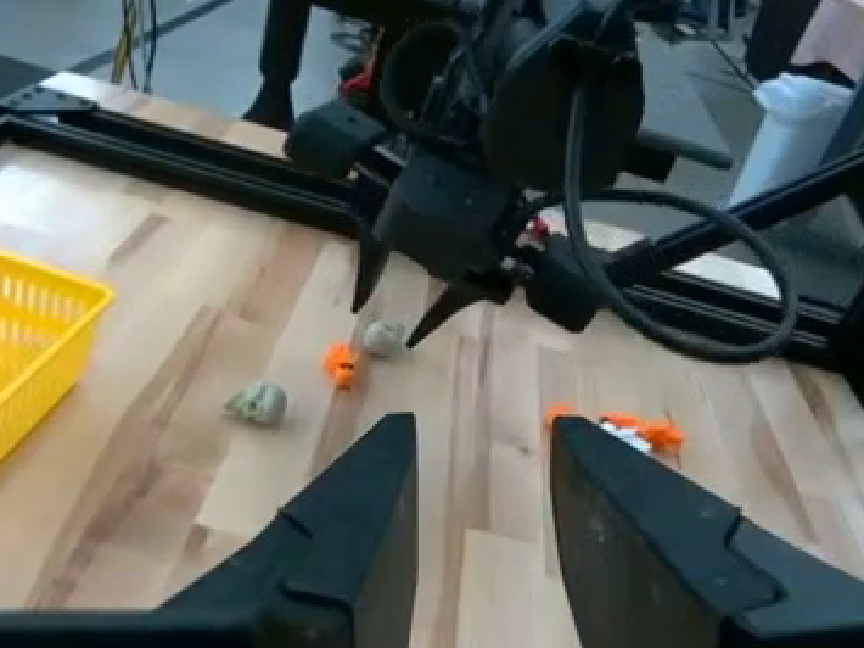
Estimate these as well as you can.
The gripper's remaining advance to be level with the yellow bin at (1, 313) is 30.0 centimeters.
To line the gripper up with the yellow bin at (1, 313), it needs to move 23.5 centimeters to the left.
